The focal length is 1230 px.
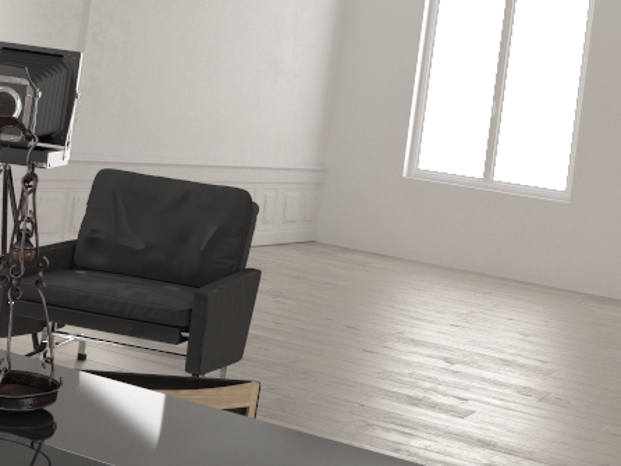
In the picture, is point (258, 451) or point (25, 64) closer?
point (258, 451)

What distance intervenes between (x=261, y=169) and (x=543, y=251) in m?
2.87

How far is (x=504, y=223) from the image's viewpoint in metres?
12.4

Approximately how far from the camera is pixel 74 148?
361 inches

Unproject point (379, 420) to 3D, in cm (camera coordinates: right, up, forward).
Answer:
(32, -86, 589)

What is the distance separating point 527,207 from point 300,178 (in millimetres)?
2287

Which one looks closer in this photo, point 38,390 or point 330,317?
point 38,390

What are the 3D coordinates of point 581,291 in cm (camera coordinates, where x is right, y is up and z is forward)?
(259, -54, 1207)

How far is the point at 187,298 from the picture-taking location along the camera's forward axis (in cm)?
542

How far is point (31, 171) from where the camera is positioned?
1868mm

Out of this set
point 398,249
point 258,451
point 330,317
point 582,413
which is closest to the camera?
point 258,451

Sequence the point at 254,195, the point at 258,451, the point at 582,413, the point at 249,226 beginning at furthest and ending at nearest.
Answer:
1. the point at 254,195
2. the point at 582,413
3. the point at 249,226
4. the point at 258,451

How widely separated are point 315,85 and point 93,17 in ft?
13.0

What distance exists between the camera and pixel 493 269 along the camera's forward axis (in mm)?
12442

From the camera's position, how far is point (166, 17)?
9.97m

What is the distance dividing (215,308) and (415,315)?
4.12 m

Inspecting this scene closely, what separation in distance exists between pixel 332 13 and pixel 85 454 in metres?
11.3

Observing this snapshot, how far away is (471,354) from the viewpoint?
794cm

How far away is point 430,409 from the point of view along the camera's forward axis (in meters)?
6.27

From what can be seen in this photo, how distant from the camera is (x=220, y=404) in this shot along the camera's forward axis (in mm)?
2758

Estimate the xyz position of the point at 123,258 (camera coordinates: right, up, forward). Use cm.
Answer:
(-89, -12, 592)

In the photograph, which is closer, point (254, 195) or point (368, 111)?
point (254, 195)

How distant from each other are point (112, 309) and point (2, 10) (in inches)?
145
